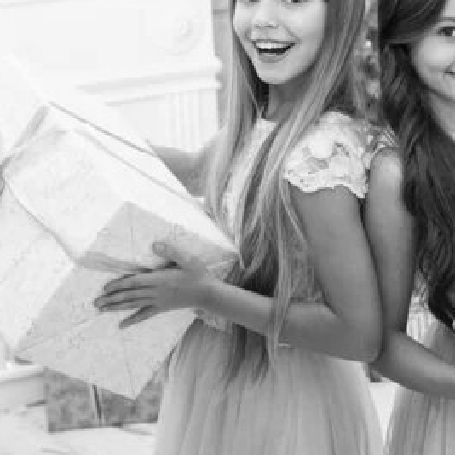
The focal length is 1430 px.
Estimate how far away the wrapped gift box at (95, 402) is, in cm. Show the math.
Endpoints: (44, 399), (161, 399)
Real span ≈ 29.5 cm
Apparent span = 161 - 44 = 117 px
Distance = focal length · real span / apparent span = 1430 · 29.5 / 117 = 360.6 cm
